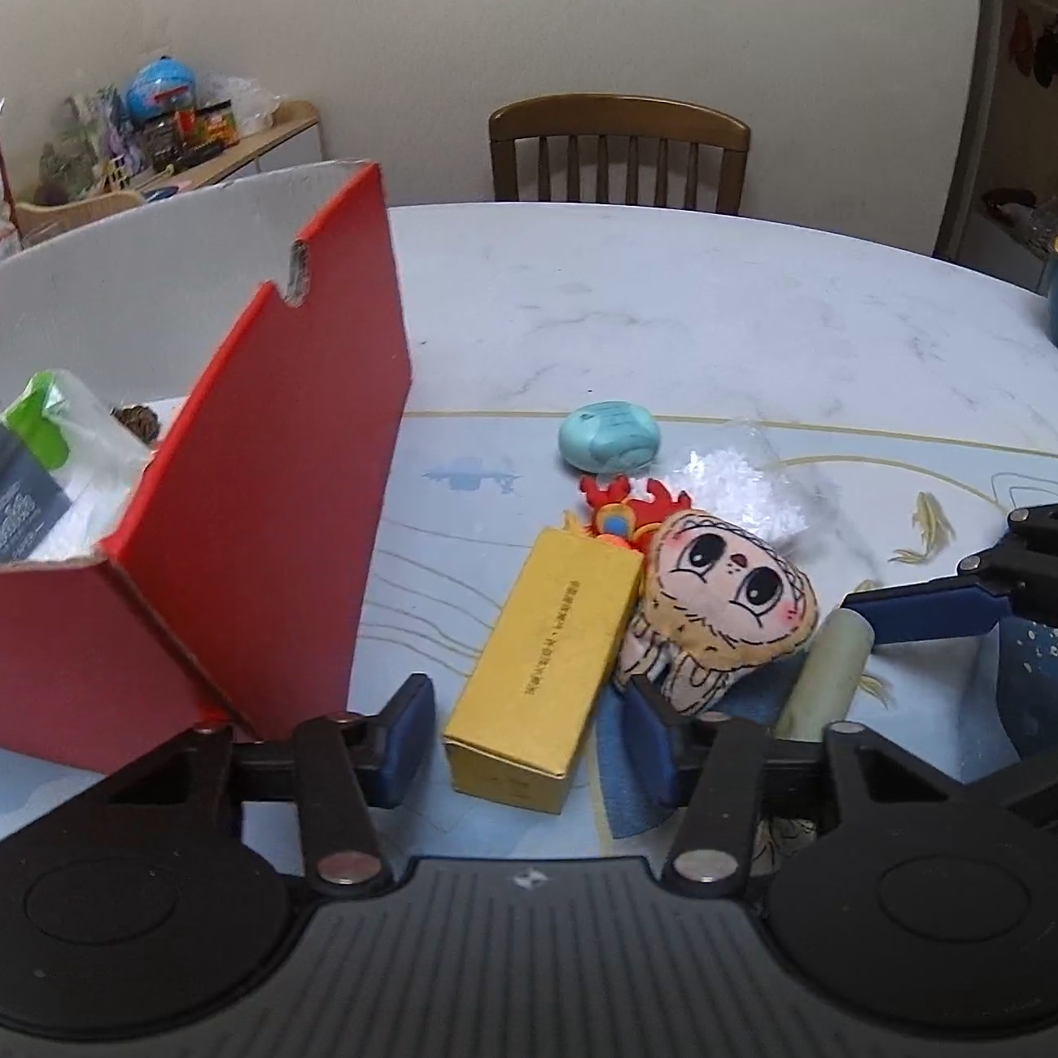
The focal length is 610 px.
Query: Where, right or left, would the case at (827,678) be in a top-bottom flipped copy of the picture?
Result: right
Query: Which way, left or right, should you tell someone standing behind the camera and facing the same way to turn so the red box at (276,521) is straight ahead?
Result: left
